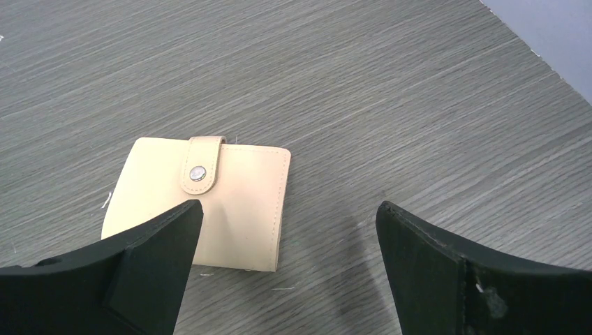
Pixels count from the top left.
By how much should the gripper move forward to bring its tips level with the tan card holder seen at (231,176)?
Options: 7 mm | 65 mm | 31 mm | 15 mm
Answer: 31 mm
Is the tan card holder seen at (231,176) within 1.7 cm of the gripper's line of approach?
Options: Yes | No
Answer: No
